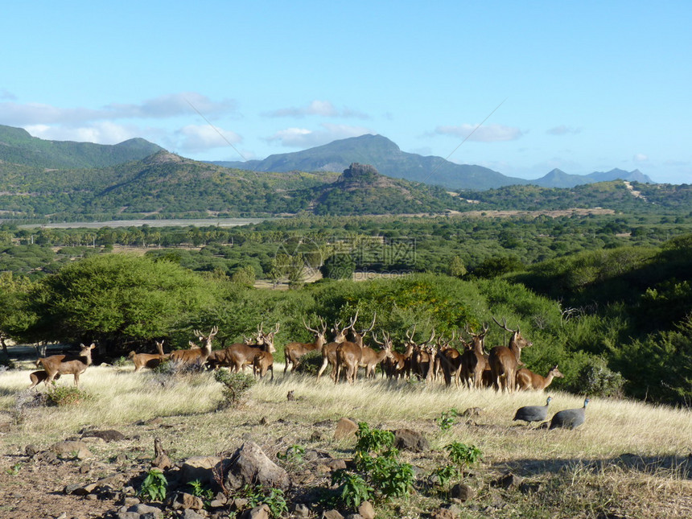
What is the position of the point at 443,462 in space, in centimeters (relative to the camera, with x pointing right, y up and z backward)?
(123, -255, -789)

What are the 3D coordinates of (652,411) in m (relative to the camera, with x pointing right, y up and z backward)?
(6.28, -3.11, -12.83)

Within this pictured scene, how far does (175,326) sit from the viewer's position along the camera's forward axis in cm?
2961

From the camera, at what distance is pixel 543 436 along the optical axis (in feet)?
30.9

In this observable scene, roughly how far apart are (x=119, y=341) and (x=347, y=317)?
15.3m

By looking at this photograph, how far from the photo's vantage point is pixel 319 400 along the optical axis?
41.0ft

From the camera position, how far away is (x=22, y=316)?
121 feet

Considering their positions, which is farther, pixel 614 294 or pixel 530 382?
pixel 614 294

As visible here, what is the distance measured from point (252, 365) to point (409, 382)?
5.30 metres

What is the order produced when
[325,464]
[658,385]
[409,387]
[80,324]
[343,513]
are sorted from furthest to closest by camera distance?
[80,324], [658,385], [409,387], [325,464], [343,513]

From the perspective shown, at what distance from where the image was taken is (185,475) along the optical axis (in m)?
7.05

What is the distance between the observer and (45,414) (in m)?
11.0

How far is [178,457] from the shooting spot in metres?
8.20

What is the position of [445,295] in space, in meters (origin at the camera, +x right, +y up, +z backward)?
(5.13, -1.87, -32.41)

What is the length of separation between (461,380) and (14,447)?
10520mm

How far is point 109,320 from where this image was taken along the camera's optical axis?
32719 millimetres

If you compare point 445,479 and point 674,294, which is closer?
point 445,479

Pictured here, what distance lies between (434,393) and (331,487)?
683 cm

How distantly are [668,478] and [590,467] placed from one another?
868 mm

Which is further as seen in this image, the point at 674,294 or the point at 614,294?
the point at 614,294

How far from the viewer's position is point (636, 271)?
1967 inches

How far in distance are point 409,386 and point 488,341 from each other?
17421 millimetres

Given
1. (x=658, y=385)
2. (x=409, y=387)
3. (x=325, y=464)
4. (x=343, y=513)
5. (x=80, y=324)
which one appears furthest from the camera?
(x=80, y=324)
